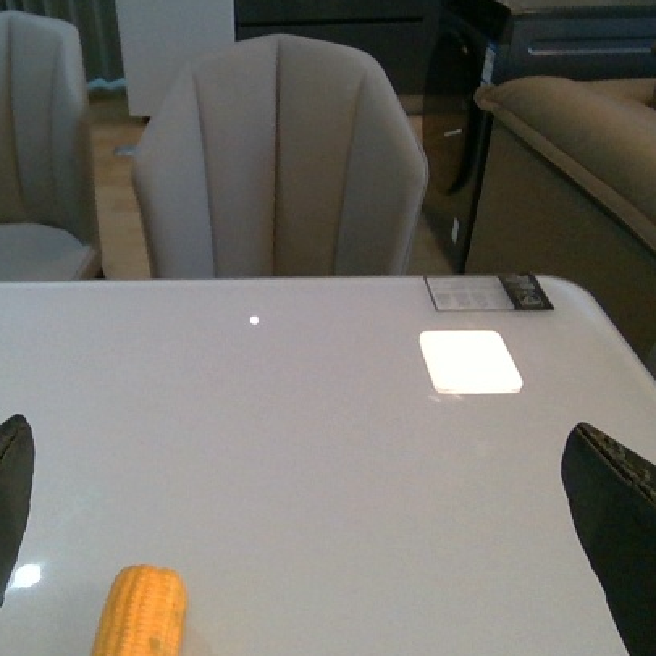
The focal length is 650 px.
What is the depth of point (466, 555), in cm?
47.7
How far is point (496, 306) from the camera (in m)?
0.763
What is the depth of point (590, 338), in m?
0.709
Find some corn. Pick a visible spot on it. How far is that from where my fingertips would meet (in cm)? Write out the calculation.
Where the fingertips would meet: at (295, 443), depth: about 10.0 cm
Corn: at (139, 624), depth: about 36.5 cm
Forward = object depth - fingertip depth = 36.5 - 10.0 = 26.5 cm
Right of the fingertips: about -6.8 cm
Down from the fingertips: about 16.4 cm
Total distance = sqrt(forward^2 + right^2 + down^2) = sqrt(26.5^2 + (-6.8)^2 + 16.4^2) = 31.9 cm
